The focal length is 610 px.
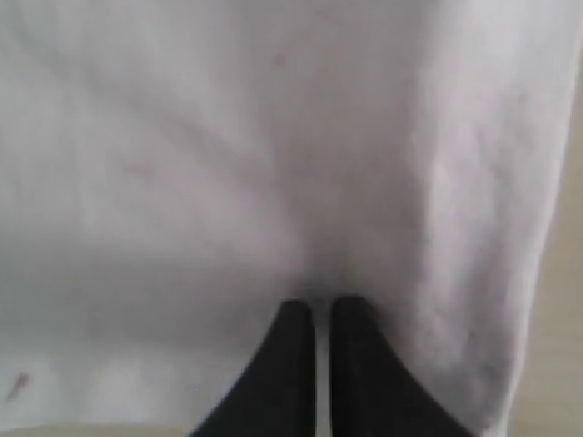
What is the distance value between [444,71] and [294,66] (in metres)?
0.025

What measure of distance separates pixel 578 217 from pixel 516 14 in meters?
0.041

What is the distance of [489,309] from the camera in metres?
0.126

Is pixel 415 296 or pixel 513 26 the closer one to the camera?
pixel 513 26

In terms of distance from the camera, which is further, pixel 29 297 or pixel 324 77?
pixel 29 297

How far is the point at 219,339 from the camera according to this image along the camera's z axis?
136 millimetres

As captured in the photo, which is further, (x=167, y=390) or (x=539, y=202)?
(x=167, y=390)

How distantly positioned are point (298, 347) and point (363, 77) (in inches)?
1.78

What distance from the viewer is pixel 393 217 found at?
4.54 inches

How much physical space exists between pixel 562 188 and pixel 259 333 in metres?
0.067

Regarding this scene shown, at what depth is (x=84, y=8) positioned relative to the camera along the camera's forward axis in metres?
0.100

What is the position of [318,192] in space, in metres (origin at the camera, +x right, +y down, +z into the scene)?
(0.005, -0.005, 0.115)

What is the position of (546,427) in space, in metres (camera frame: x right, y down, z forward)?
(0.060, 0.049, 0.146)

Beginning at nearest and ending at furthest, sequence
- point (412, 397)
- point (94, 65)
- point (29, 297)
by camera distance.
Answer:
point (412, 397), point (94, 65), point (29, 297)

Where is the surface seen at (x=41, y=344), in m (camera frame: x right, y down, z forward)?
(-0.055, 0.028, 0.143)

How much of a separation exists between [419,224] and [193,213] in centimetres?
4.3

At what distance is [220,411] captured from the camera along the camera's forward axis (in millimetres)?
82

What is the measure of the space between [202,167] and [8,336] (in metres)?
0.065

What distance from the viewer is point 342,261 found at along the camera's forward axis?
122 millimetres

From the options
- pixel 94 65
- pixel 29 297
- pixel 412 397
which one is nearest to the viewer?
pixel 412 397

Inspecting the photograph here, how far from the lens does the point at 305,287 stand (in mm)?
126

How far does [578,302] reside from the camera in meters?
0.125

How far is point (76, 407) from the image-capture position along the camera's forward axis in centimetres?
15.2
